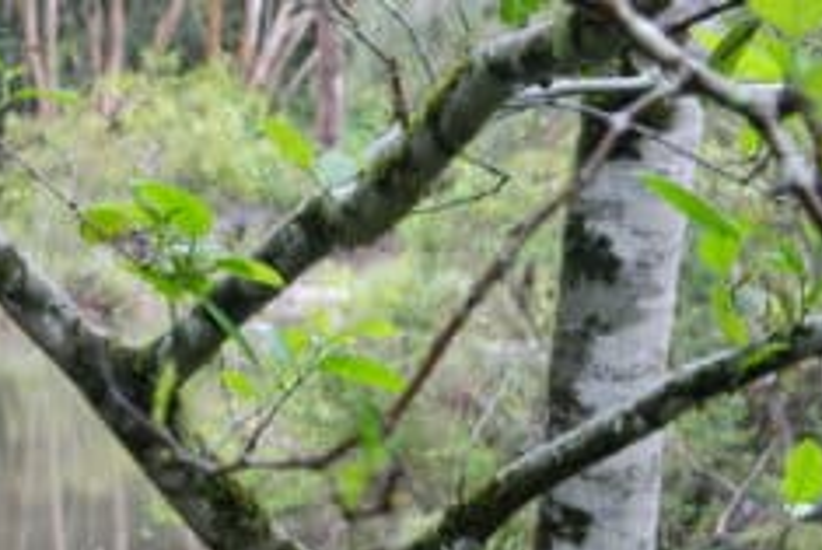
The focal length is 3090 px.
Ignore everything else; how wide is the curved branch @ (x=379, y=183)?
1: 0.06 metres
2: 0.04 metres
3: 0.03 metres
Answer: 1
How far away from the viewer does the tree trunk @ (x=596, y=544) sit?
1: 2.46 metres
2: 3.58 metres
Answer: 2
